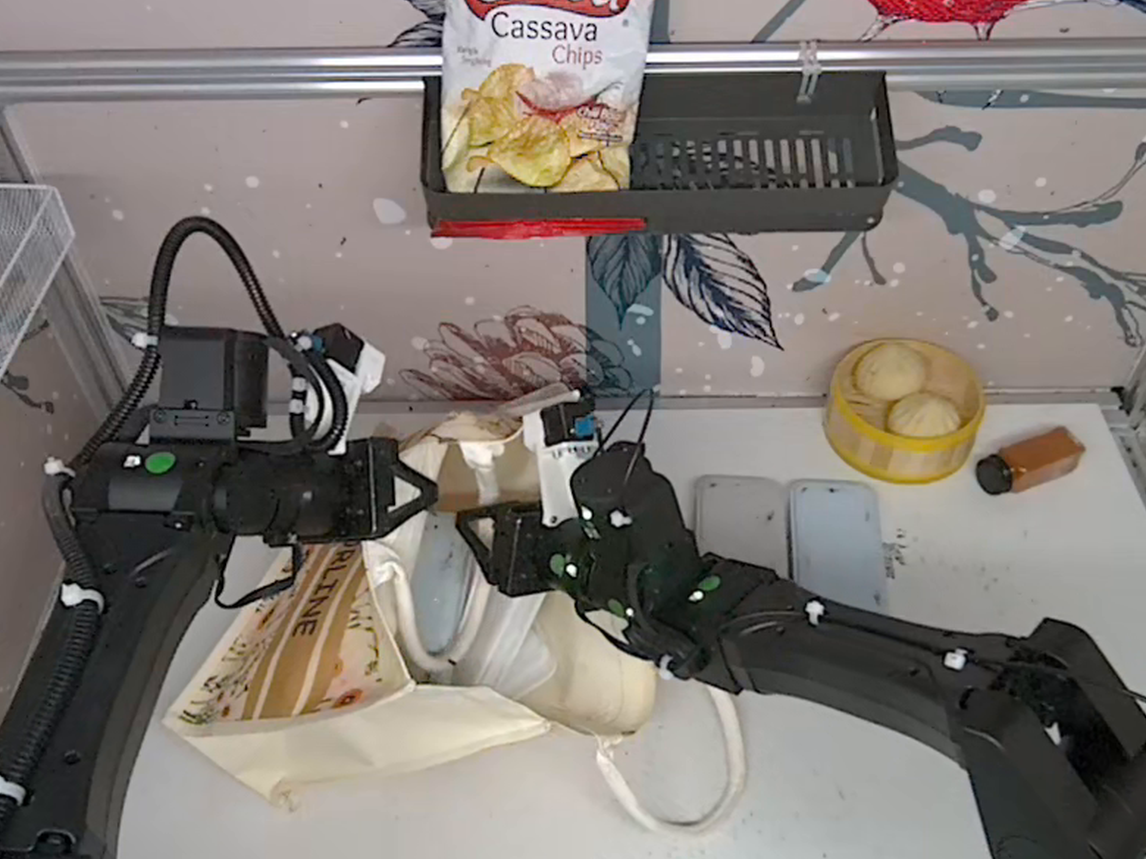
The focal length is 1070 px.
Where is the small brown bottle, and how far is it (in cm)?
(1054, 455), 114.3 cm
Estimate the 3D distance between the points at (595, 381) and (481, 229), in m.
0.349
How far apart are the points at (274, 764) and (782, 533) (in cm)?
53.1
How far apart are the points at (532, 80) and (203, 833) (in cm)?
68.8
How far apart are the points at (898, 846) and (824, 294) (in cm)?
59.0
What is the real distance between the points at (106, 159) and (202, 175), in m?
0.087
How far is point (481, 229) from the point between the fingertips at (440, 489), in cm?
27.4
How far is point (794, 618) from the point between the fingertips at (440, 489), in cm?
28.6
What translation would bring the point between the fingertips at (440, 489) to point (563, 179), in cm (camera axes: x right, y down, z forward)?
9.1, -25.9, 9.3
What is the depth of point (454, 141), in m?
0.906
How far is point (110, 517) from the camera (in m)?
0.547
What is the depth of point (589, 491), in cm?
71.5
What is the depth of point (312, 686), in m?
0.802
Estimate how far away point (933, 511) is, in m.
1.130
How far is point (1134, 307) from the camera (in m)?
1.189
